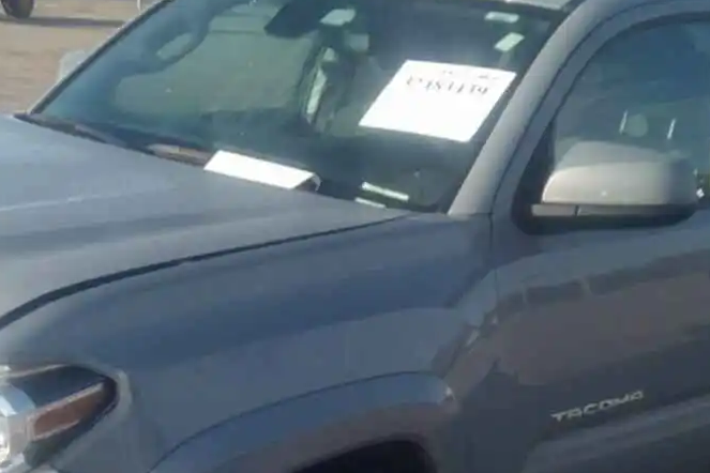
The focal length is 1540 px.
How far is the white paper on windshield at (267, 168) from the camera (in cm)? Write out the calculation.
Edges: (208, 158), (318, 185)
Actual size: about 27.9 cm
Size in pixels = sqrt((318 - 208)^2 + (185 - 158)^2) = 113 px
Depth = focal length * actual size / size in pixels = 1540 * 27.9 / 113 = 380.2 cm
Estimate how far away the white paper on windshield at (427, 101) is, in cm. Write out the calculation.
Edges: (358, 124), (515, 74)
Actual size: about 40.6 cm
Size in pixels = sqrt((515 - 358)^2 + (124 - 74)^2) = 165 px
Depth = focal length * actual size / size in pixels = 1540 * 40.6 / 165 = 378.9 cm
